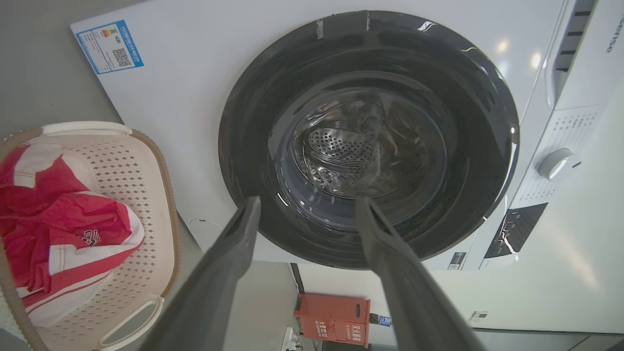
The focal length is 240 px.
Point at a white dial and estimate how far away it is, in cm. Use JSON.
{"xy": [555, 164], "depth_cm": 36.1}
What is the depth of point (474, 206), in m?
0.403
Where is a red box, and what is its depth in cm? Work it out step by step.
Position in the image: (331, 320)
Edge pixels: (294, 315), (369, 323)
Size in pixels = sqrt((369 - 294)^2 + (323 - 315)^2) = 75 px
Actual size: about 45.1 cm
Distance from the camera = focal length * actual size / size in pixels = 240 * 45.1 / 75 = 144.3 cm
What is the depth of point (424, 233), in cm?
46.7
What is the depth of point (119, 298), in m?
0.387
